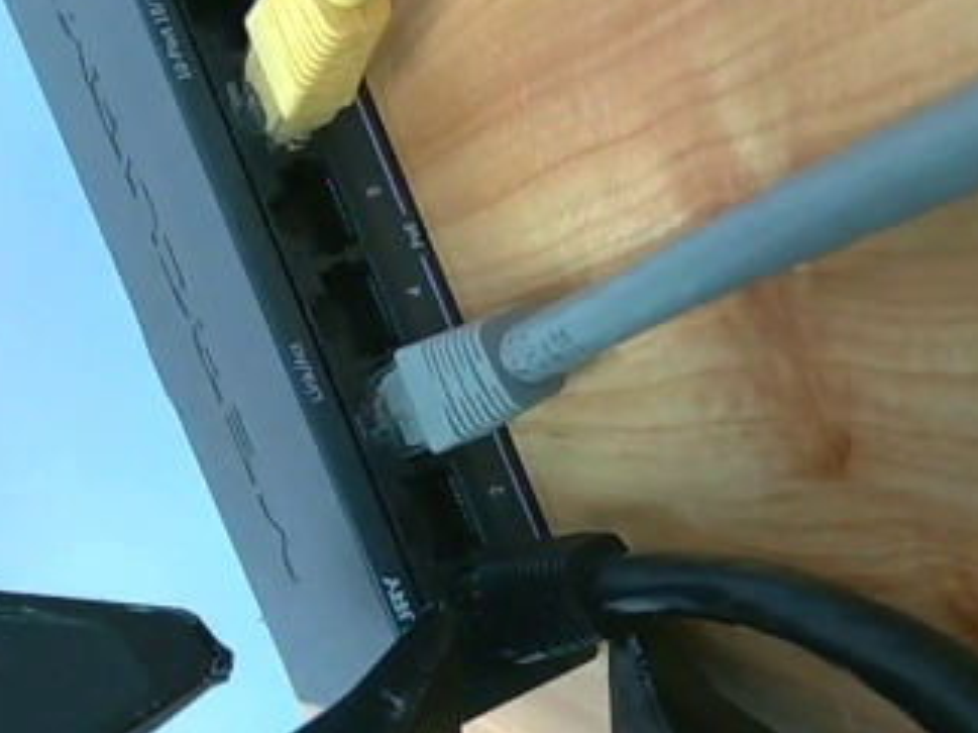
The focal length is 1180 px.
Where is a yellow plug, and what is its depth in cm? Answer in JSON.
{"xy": [313, 46], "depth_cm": 13.5}
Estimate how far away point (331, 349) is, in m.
0.153
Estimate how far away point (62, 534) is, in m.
0.421
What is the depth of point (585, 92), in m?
0.115
